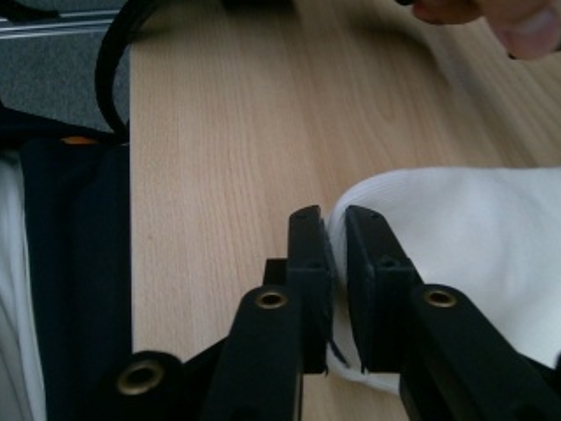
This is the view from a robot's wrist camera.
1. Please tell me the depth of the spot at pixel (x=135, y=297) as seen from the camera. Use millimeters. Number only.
150
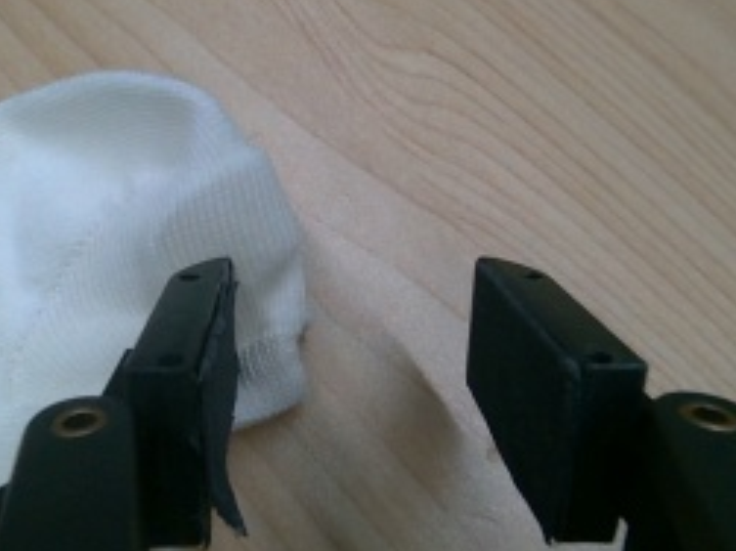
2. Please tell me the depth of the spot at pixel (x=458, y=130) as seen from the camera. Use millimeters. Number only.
147
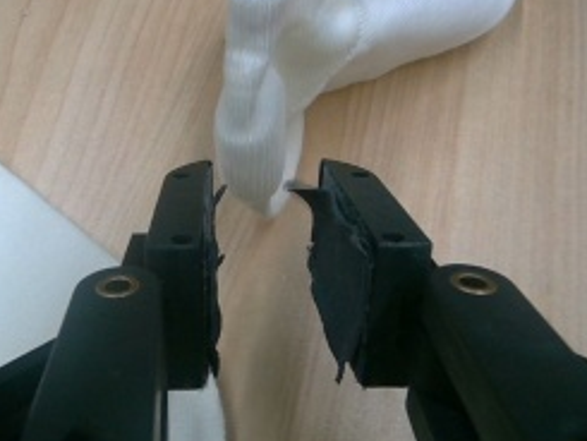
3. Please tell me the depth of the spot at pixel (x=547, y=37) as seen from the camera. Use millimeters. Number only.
179
